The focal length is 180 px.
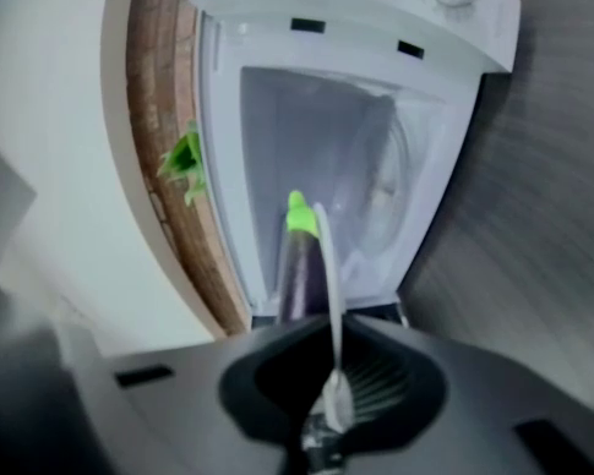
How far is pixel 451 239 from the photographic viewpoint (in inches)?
6.48

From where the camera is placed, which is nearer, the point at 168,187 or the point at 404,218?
the point at 404,218

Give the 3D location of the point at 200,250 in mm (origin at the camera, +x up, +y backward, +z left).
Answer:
(-52, -719, 385)

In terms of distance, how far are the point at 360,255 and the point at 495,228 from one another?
22.2 centimetres

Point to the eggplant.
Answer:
[298,268]

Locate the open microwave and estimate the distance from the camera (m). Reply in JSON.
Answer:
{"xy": [345, 149], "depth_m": 0.371}

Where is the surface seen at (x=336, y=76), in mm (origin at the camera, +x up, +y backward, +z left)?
(127, -114, -25)

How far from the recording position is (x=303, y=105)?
0.31 meters

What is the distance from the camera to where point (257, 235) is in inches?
7.73

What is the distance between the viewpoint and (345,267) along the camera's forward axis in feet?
1.06

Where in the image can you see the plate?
[327,273]

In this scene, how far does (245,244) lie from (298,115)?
28.3cm

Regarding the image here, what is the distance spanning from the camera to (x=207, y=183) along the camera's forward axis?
0.493ft

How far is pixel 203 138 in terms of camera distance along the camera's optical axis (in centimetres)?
12.7

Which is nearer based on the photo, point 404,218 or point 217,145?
point 217,145

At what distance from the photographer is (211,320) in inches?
37.65

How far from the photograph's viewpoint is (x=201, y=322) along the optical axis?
85.1 centimetres

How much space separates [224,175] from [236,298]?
34.95 inches

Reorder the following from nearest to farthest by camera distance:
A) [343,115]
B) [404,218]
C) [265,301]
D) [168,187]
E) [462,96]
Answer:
[462,96], [404,218], [265,301], [343,115], [168,187]

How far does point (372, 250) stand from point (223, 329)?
3.877 feet
